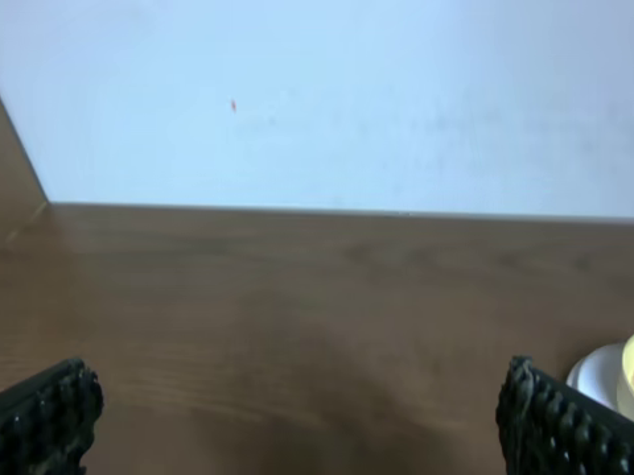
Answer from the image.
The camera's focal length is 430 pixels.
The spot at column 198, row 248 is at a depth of 60cm.
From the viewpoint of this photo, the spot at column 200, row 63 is 56cm away.
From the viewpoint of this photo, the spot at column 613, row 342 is 45cm away.
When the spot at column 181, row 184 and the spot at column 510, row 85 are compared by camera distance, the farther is the spot at column 181, row 184.
